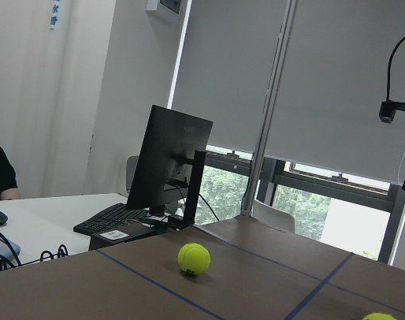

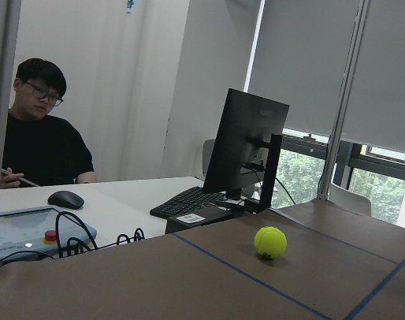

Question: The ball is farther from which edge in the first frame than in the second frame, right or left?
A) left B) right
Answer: B)

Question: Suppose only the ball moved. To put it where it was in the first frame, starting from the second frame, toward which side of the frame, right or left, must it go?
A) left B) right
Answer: A)

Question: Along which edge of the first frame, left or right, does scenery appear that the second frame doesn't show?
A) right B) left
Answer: A)

